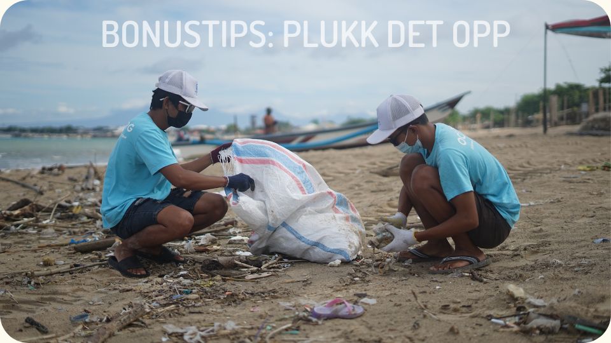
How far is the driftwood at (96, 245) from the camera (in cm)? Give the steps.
Endpoints: (72, 249), (116, 240)
True size ≈ 35.5 cm
Size in pixels = √((116 - 72)² + (249 - 240)²) = 45 px
Focal length ≈ 500 px
Depth = focal length × true size / size in pixels = 500 × 35.5 / 45 = 394.4 cm
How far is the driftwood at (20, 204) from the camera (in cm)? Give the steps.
Endpoints: (7, 210), (30, 199)
True size ≈ 27.9 cm
Size in pixels = √((30 - 7)² + (210 - 199)²) = 25 px
Depth = focal length × true size / size in pixels = 500 × 27.9 / 25 = 558.0 cm
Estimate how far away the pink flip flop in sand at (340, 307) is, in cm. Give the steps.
Endpoints: (309, 311), (364, 310)
True size ≈ 25.7 cm
Size in pixels = √((364 - 309)² + (311 - 310)²) = 55 px
Depth = focal length × true size / size in pixels = 500 × 25.7 / 55 = 233.6 cm
